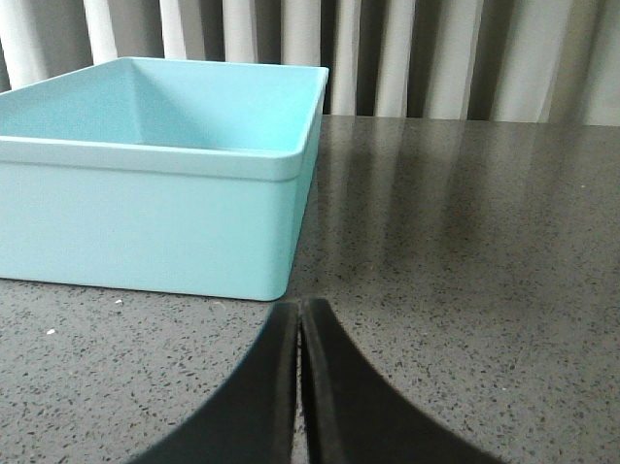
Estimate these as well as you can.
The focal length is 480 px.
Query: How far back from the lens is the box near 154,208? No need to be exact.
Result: Its depth is about 276mm.
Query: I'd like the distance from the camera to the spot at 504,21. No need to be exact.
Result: About 687mm.
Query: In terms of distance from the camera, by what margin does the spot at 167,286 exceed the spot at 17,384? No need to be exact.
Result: The gap is 62mm.
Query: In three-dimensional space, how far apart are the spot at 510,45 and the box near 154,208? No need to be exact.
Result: ~625mm
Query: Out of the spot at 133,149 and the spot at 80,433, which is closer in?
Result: Pretty sure it's the spot at 80,433.
